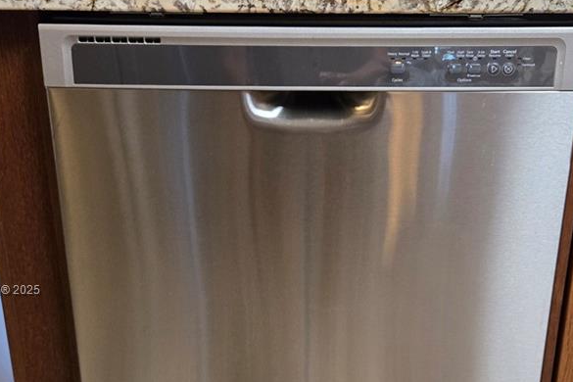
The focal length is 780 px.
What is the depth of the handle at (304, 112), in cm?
90.1
